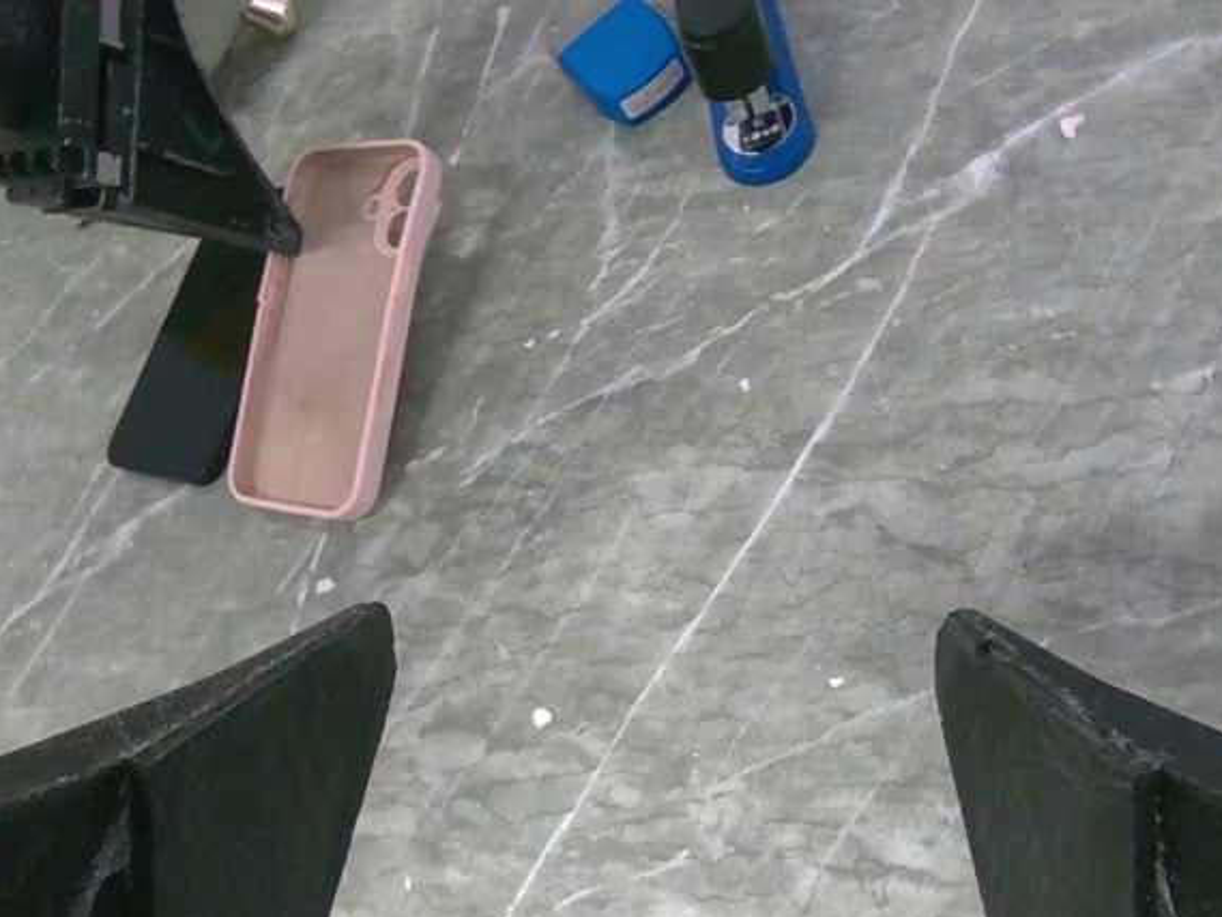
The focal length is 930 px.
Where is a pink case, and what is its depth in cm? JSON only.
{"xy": [364, 192], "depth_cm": 37.5}
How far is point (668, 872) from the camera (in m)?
0.273
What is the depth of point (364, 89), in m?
0.459
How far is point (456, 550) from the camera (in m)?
0.341
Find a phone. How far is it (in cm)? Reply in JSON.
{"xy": [172, 430], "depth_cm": 40.9}
